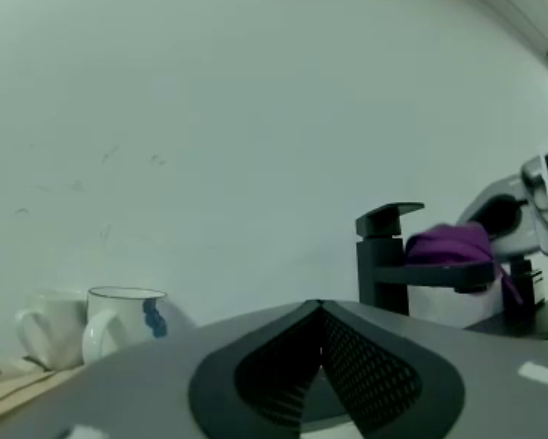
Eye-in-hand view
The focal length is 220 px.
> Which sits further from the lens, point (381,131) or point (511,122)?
point (511,122)
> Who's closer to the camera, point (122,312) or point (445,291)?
point (122,312)
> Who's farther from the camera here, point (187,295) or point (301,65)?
point (301,65)
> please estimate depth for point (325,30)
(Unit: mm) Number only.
370
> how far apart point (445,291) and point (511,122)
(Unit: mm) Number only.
581
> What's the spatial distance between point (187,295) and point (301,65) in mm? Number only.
393
